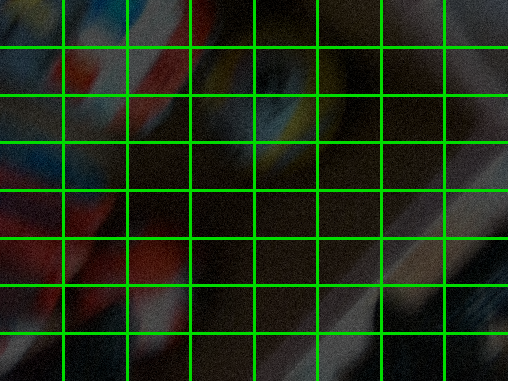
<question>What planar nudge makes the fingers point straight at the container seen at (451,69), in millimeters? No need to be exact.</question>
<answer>right: 49, up: 62</answer>
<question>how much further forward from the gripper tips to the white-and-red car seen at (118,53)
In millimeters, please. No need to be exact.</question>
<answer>19</answer>
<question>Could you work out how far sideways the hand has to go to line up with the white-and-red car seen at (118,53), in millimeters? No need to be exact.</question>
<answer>left: 33</answer>
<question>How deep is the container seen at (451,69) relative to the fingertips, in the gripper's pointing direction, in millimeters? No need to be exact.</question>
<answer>18</answer>
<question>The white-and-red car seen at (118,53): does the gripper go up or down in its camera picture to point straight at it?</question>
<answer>up</answer>
